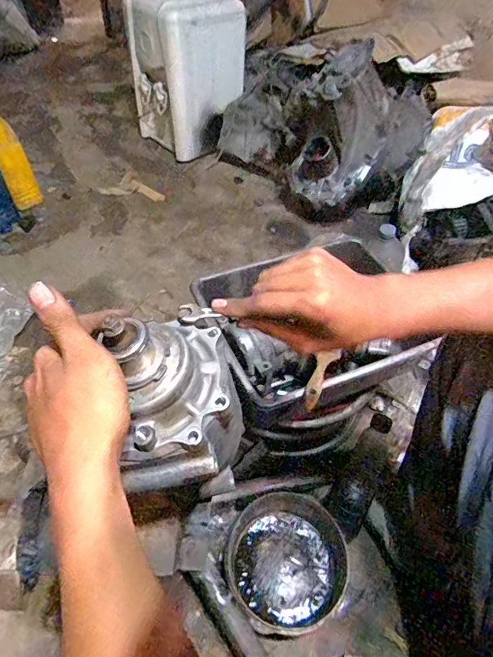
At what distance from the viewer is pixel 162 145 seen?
1565 mm

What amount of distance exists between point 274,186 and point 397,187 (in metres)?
0.430

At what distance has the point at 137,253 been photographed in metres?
1.207

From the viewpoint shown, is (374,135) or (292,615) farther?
(374,135)

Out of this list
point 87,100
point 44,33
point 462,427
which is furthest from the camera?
point 44,33

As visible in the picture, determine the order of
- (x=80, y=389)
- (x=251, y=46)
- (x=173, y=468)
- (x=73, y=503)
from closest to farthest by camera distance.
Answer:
(x=73, y=503)
(x=80, y=389)
(x=173, y=468)
(x=251, y=46)

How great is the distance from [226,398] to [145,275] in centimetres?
90.5

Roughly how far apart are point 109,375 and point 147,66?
1.435 metres

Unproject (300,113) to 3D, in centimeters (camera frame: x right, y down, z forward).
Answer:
(15.5, -62.3, 119.1)

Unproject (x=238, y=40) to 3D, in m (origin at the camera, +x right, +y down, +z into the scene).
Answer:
(-0.029, -0.949, 1.346)

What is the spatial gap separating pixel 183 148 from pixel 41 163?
0.501 m

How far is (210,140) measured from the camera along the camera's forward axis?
1516 millimetres

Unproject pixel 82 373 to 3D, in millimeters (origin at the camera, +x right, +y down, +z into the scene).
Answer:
(-100, 27, 256)

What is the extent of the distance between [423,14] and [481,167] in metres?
0.746

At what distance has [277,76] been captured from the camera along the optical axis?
138.7 centimetres

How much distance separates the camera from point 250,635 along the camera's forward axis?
604 mm

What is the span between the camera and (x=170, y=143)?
1.547m

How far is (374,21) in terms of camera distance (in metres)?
1.549

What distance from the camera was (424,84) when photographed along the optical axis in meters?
1.261

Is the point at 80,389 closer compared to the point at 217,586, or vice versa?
the point at 80,389

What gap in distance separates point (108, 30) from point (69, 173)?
3.875ft

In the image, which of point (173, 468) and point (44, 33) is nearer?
point (173, 468)

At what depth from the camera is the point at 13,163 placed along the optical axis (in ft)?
3.999
